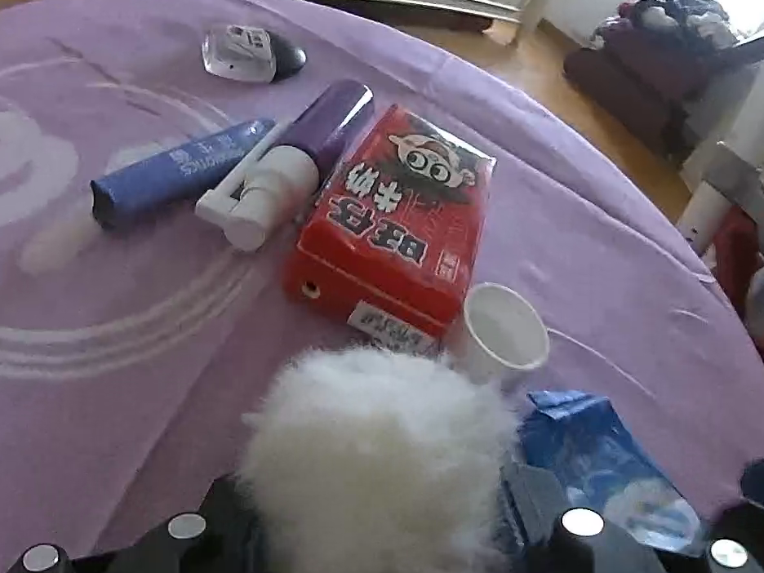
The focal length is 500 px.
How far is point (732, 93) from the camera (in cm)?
214.7
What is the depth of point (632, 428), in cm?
17.5
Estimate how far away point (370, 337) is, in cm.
15.2
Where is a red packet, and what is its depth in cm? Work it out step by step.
Location: (385, 250)
Edge pixels: (324, 189), (473, 268)
Size in the image = √((473 - 324)² + (268 - 189)²) = 169 px
Physical size ≈ 4.9 cm
Distance = focal length · physical size / size in the image = 500 · 4.9 / 169 = 14.5 cm
